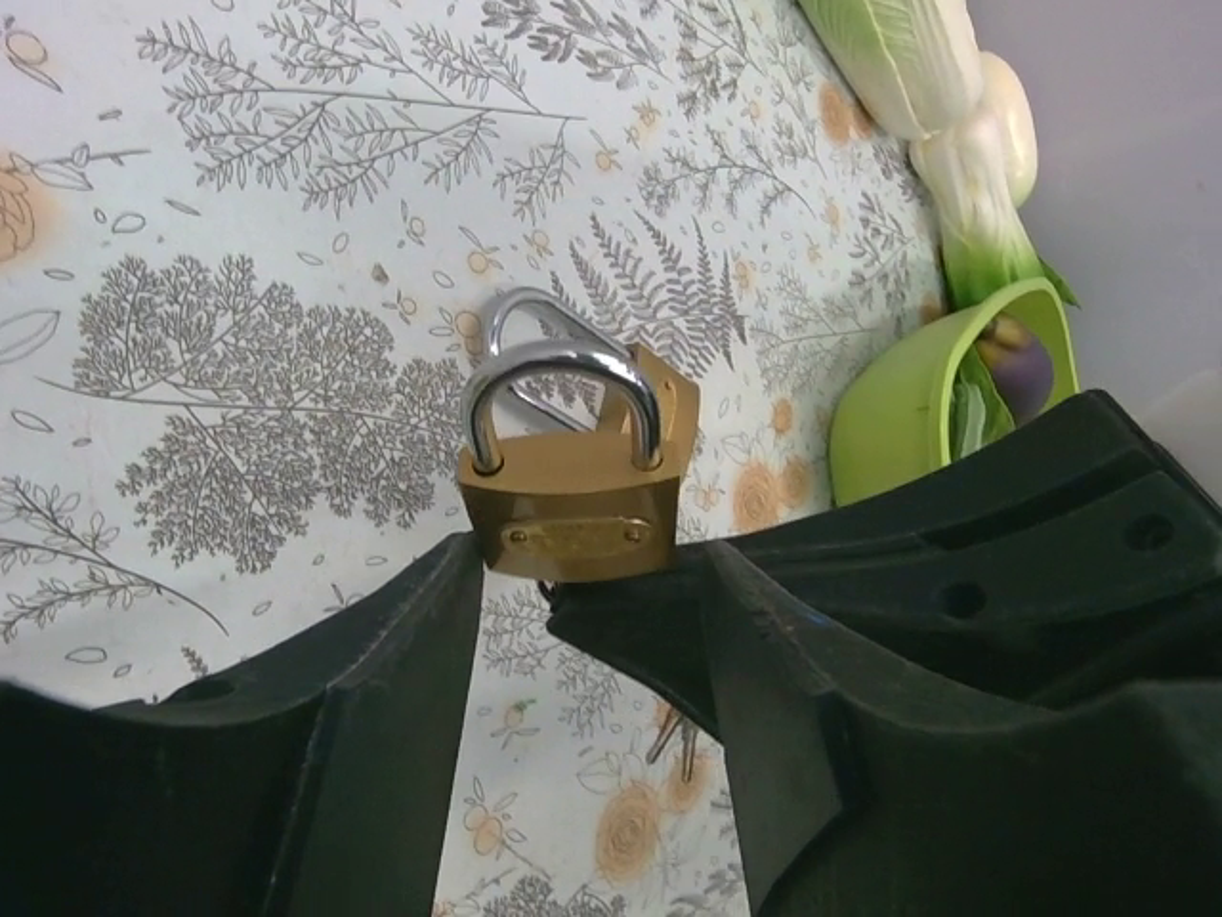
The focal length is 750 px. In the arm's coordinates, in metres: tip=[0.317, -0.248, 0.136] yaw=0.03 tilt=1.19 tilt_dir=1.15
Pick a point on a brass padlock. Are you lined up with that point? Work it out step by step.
Brass padlock: pixel (568, 501)
Where the gripper would land, going straight down: (589, 555)
Gap right in the picture ~ -0.012 m
Gap up in the picture ~ 0.010 m
Picture right, in the arm's axes = (cos(yaw), sin(yaw)) = (cos(0.03), sin(0.03)) = (1.000, 0.030)
Picture up, in the arm's axes = (-sin(yaw), cos(yaw)) = (-0.030, 1.000)
Move = gap right * picture right + gap up * picture up = -0.012 * (1.000, 0.030) + 0.010 * (-0.030, 1.000) = (-0.012, 0.010) m
Goal = tip + move = (0.317, -0.248) + (-0.012, 0.010) = (0.305, -0.238) m
Distance to move = sqrt((-0.012)**2 + 0.010**2) = 0.016 m
Lined up (within 0.02 m)? 0.016 < 0.02, so yes
